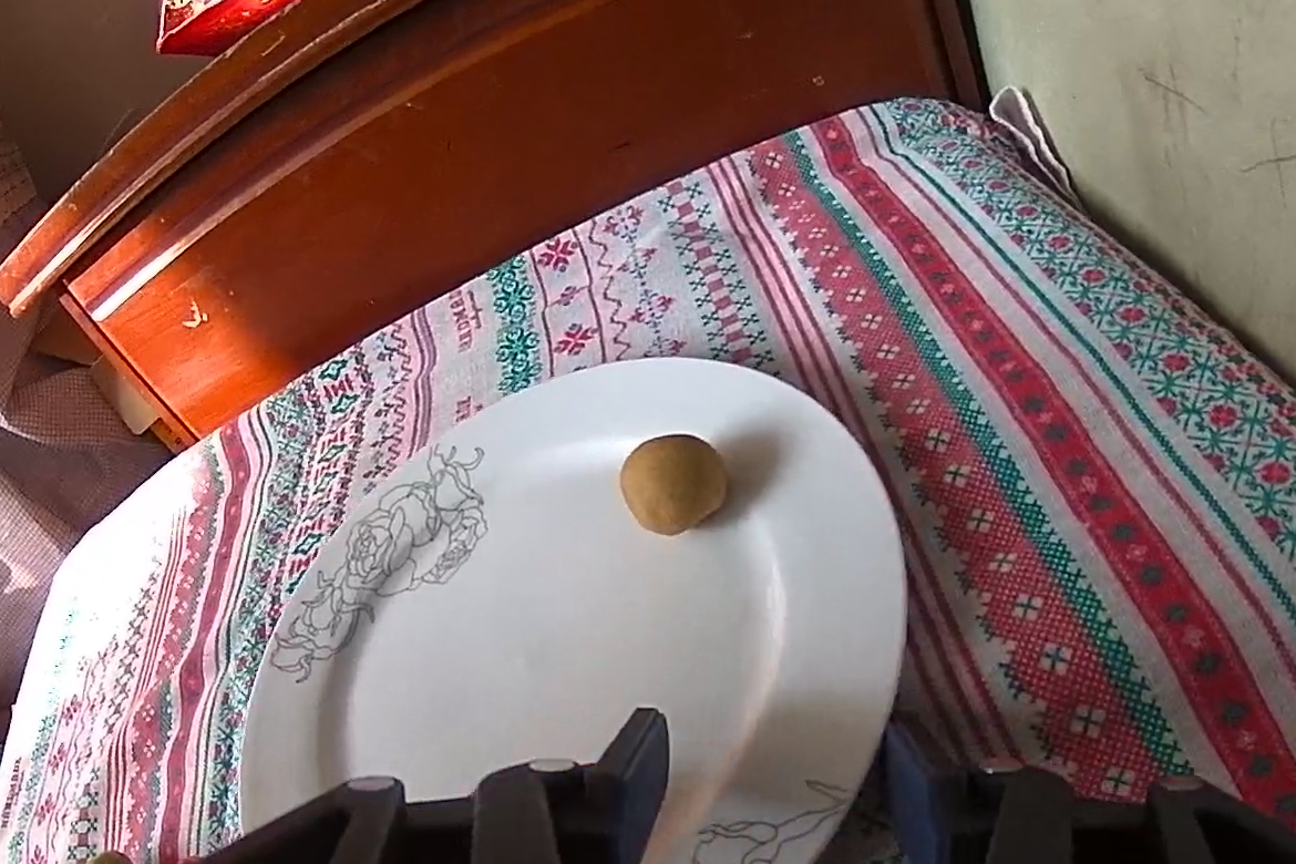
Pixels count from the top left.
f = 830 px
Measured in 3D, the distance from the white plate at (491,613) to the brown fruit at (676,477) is seventy millimetres.
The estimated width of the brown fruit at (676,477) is twenty-seven millimetres.
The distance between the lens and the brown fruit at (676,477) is two hundred five millimetres.
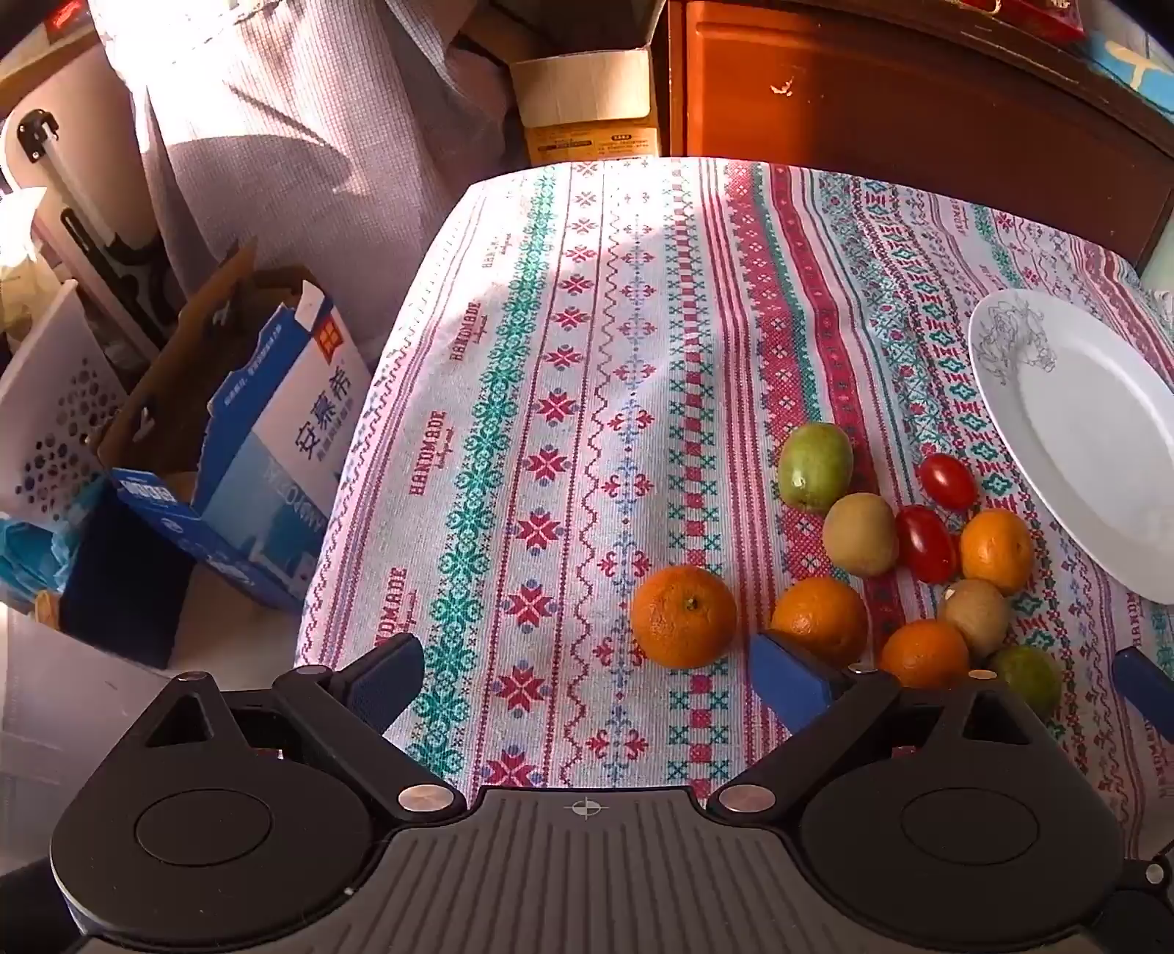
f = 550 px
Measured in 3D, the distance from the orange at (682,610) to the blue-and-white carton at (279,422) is three hundred eighty-four millimetres.
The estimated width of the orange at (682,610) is thirty-one millimetres.
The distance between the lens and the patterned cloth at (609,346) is two hundred forty-one millimetres.
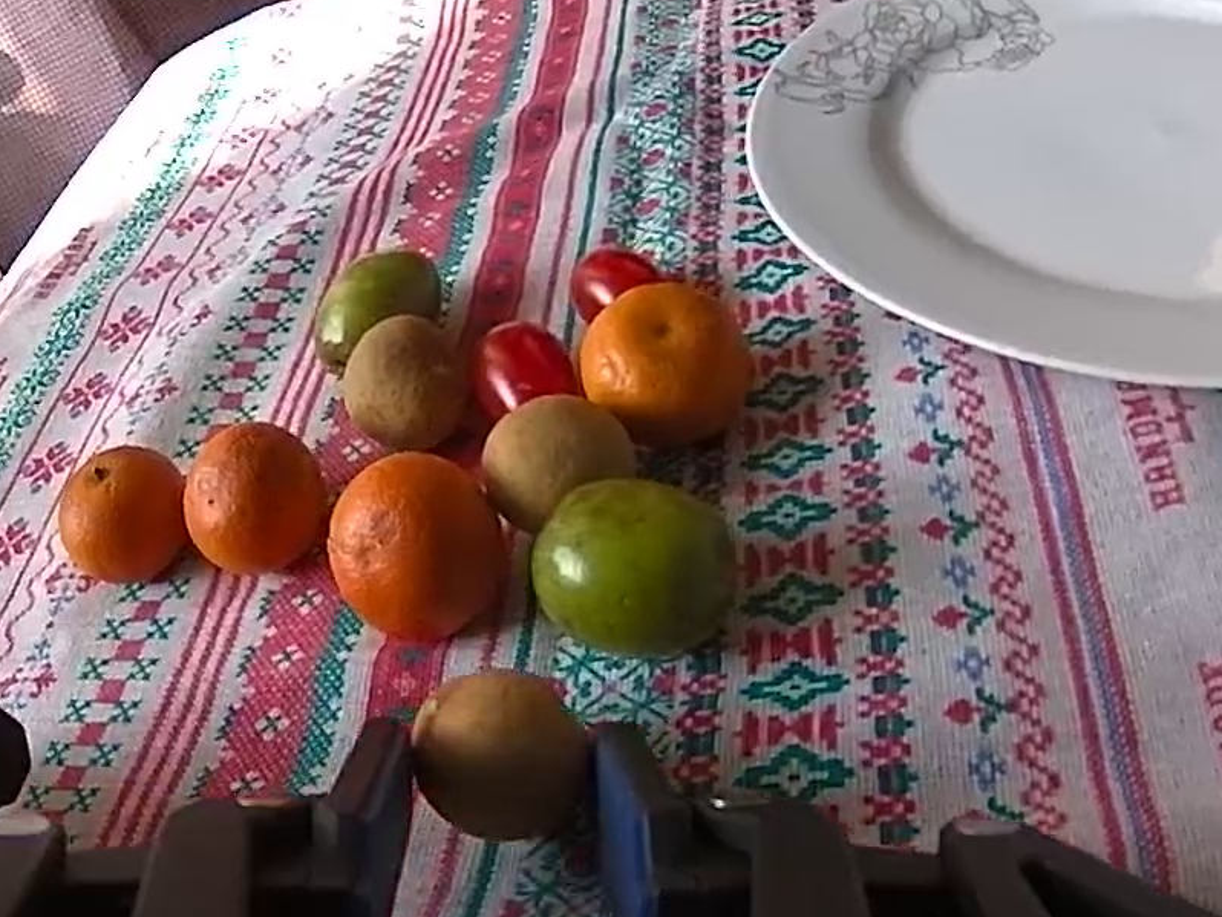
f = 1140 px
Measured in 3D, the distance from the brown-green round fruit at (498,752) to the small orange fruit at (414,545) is sixty-five millimetres.
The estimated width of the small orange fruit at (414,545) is thirty-three millimetres.
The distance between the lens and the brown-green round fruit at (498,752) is one hundred thirty-four millimetres.
